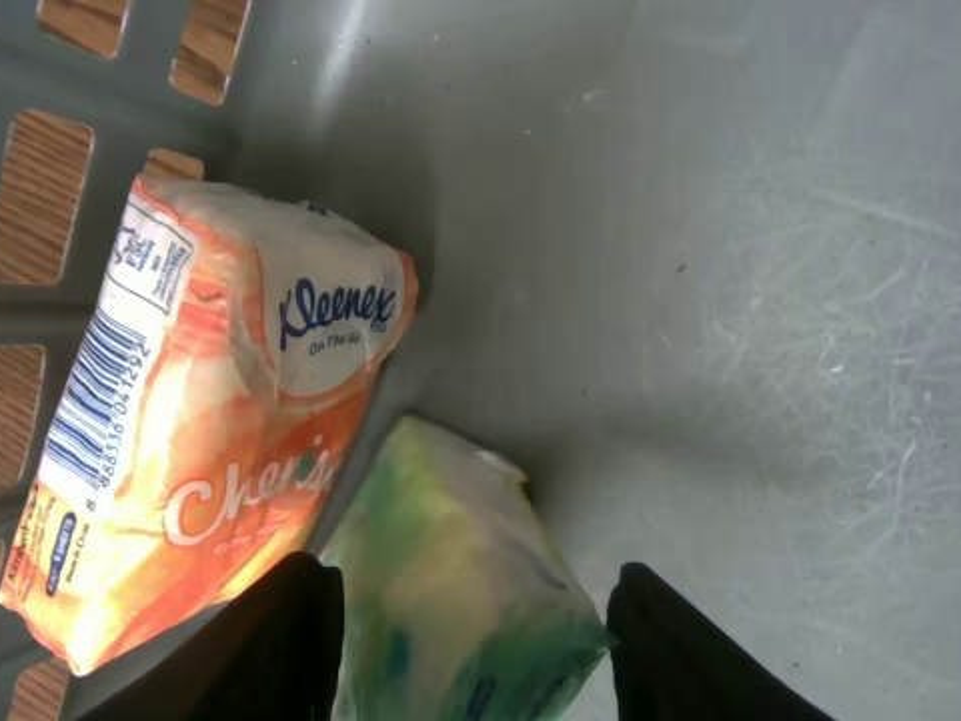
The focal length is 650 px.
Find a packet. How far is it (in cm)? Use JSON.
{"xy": [255, 311], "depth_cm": 9.1}
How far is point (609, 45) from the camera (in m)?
0.12
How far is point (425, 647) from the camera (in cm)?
8.5
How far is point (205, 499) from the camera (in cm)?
9.8
